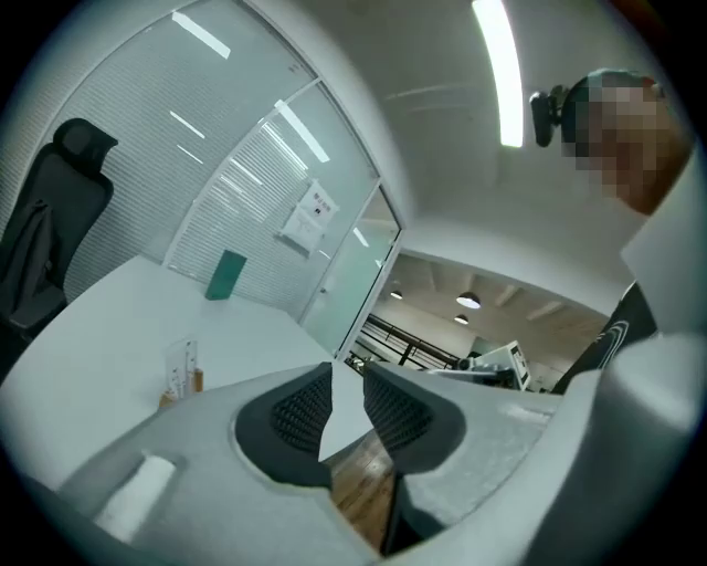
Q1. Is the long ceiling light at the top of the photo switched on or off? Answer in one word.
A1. On

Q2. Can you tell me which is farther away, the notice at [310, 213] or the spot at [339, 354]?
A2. the spot at [339, 354]

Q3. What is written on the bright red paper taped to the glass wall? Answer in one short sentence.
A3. The paper on the glass wall is white, not bright red.

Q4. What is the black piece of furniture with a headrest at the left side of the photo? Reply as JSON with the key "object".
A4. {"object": "office chair"}

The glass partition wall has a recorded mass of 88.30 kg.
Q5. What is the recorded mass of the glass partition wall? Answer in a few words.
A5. 88.30 kg

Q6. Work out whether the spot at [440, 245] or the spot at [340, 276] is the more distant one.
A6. the spot at [440, 245]

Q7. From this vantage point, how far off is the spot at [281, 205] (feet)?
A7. 3.4 feet

